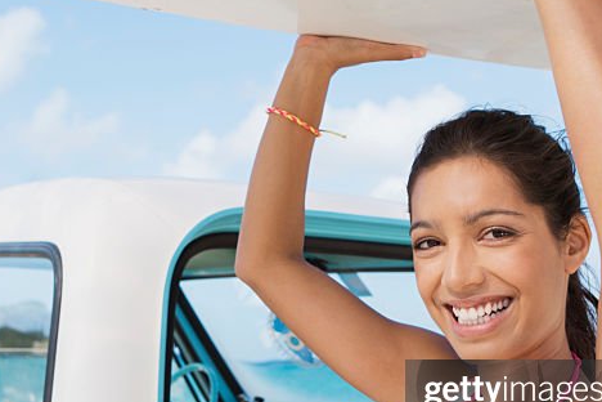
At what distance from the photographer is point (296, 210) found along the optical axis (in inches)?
77.6

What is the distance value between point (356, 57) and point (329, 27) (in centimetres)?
8

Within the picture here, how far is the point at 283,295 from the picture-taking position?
1.90m

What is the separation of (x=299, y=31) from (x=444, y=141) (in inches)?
19.7

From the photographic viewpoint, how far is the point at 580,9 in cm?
118

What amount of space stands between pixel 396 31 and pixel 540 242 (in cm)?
58

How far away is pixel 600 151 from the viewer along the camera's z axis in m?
1.13

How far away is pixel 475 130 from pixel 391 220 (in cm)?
132

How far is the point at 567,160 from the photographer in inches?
62.0

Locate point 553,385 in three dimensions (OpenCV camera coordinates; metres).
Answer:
(0.36, 0.26, 1.47)

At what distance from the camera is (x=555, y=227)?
1522 mm

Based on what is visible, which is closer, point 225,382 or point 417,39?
point 417,39

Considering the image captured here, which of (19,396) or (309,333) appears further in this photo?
(19,396)

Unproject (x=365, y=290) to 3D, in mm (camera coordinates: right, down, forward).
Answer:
(237, 327, 3806)

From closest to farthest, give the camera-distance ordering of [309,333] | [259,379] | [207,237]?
[309,333] < [207,237] < [259,379]

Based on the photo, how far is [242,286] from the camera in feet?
13.8

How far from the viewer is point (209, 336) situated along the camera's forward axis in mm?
4465

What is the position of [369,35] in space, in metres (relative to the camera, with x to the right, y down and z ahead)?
(0.13, -0.30, 1.96)

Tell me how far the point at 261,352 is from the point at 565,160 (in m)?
3.08

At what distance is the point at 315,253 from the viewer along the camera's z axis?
3.06 meters

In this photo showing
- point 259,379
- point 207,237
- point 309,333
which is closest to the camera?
point 309,333

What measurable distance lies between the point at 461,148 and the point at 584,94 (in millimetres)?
433
